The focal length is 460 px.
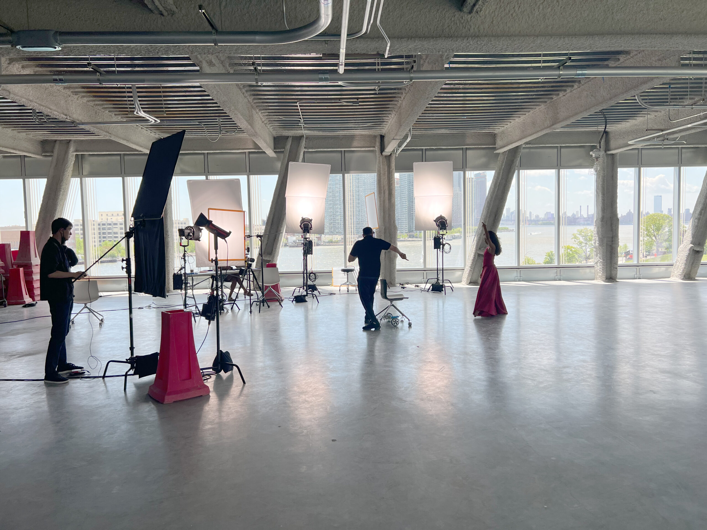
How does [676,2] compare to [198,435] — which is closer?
[198,435]

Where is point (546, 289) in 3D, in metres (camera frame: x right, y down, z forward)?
(5.00, 0.64, 11.92)

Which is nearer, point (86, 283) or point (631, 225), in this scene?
point (86, 283)

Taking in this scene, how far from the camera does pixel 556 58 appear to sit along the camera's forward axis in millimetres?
6980

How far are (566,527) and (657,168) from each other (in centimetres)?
1501

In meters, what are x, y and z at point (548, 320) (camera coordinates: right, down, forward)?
(3.33, 0.94, 7.82)

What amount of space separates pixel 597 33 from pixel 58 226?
5899mm

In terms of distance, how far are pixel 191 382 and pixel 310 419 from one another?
1.35 meters

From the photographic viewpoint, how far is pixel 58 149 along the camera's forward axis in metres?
12.4

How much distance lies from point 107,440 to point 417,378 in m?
2.84

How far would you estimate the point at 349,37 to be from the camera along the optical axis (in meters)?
4.39

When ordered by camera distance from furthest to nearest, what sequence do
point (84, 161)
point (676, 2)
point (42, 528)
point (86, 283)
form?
point (84, 161) > point (86, 283) > point (676, 2) > point (42, 528)

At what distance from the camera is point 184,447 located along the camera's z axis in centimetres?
330

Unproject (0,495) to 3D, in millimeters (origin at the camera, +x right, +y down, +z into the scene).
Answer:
(-2096, 1370, 2727)

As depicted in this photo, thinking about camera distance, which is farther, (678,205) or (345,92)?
(678,205)

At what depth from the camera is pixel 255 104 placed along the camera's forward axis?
9.47 meters

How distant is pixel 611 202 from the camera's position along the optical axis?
13219mm

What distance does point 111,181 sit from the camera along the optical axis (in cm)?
1349

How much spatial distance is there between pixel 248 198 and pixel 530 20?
10.4 meters

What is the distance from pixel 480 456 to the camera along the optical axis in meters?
3.06

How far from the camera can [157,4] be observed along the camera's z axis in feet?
13.8

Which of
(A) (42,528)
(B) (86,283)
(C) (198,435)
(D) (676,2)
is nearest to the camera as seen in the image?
(A) (42,528)

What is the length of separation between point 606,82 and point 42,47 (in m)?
8.00
